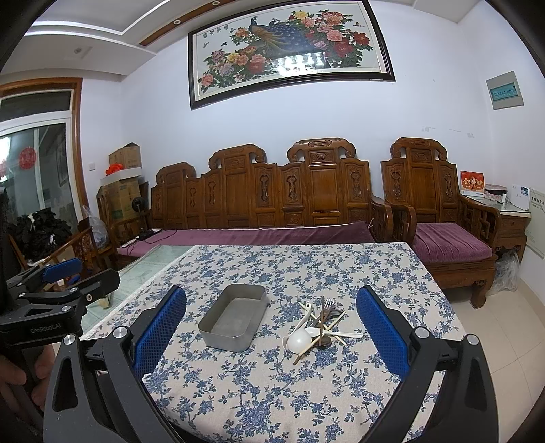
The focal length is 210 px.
* **distance camera to the metal fork at pixel (329, 303) (metres):** 0.55
* **the empty rectangular metal tray at pixel (235, 315) range from camera (metres):** 0.54
* **real distance the metal fork at pixel (329, 303) to the white spoon at pixel (300, 341) (metres):** 0.17
* **the white spoon at pixel (300, 341) depth estimate (metres):** 0.41
